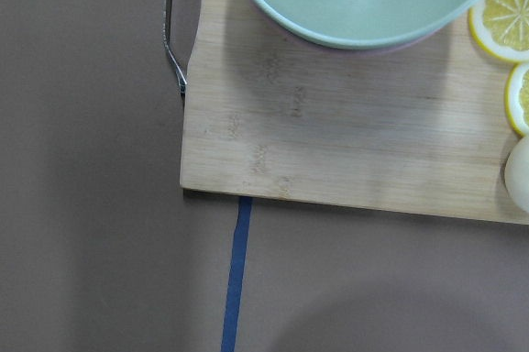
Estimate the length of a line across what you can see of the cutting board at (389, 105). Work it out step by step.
Physical size ≈ 20.0 cm
Opposite edges: (189, 84), (504, 118)
Size in the image = √((504 − 189)² + (118 − 84)²) = 317 px
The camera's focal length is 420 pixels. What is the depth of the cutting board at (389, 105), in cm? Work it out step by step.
Depth = focal length × physical size / size in the image = 420 × 20.0 / 317 = 26.5 cm
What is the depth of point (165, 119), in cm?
28.7
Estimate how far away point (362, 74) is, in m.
0.265
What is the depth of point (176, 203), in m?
0.294
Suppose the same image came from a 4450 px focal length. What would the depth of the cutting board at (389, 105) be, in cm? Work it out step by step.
Depth = focal length × physical size / size in the image = 4450 × 20.0 / 317 = 280.8 cm
